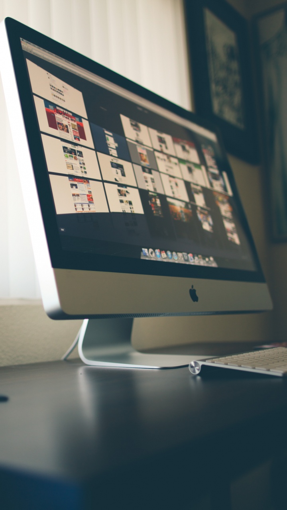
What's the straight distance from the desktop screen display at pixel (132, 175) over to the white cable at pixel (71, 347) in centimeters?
31.2 centimetres

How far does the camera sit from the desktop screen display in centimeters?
100.6 centimetres

